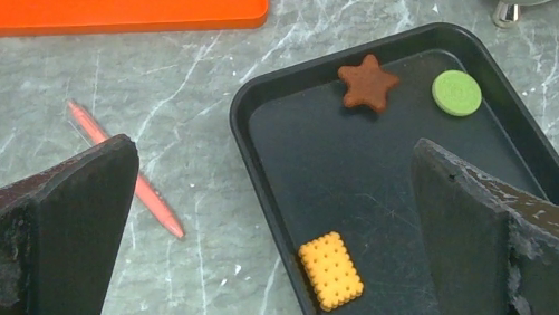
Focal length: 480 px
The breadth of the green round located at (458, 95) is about 4.5 centimetres.
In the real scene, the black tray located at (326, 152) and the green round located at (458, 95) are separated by 13.1 centimetres, point to point.
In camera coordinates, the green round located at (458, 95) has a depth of 42.6 centimetres.
